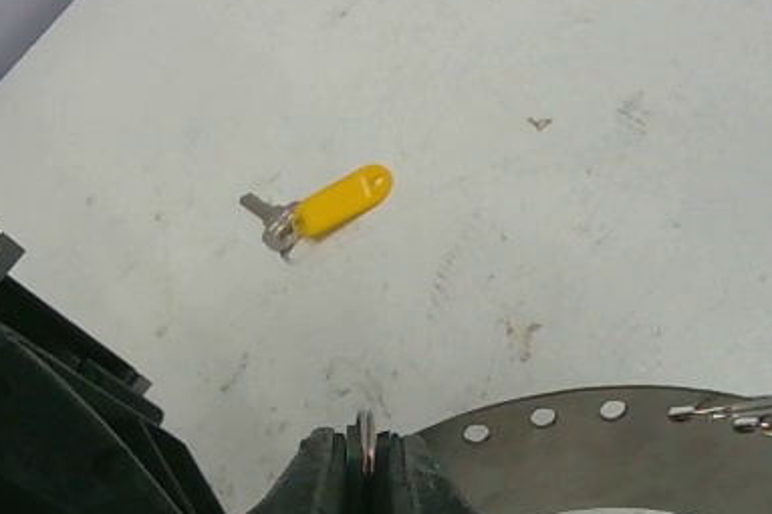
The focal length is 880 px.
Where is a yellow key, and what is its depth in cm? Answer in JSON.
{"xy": [345, 200], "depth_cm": 38.3}
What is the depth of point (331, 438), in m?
0.14
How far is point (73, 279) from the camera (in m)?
0.48
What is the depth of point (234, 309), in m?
0.40
